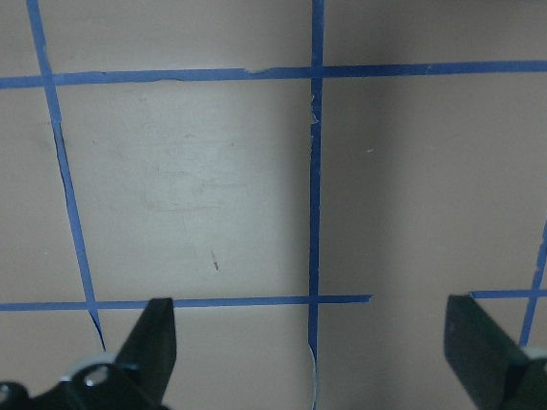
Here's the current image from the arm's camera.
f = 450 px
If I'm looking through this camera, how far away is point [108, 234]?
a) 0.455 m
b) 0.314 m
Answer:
a) 0.455 m
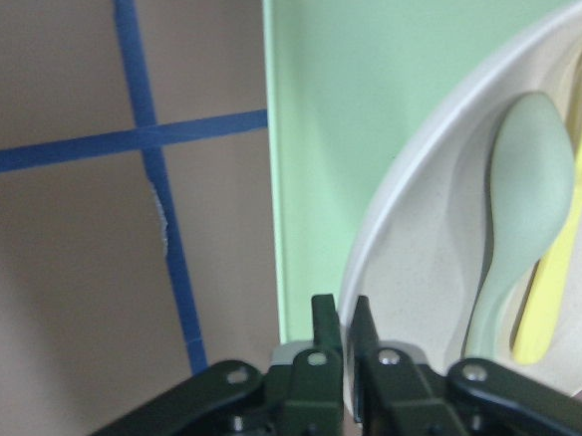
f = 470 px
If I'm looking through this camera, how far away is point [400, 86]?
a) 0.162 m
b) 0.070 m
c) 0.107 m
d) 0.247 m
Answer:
d) 0.247 m
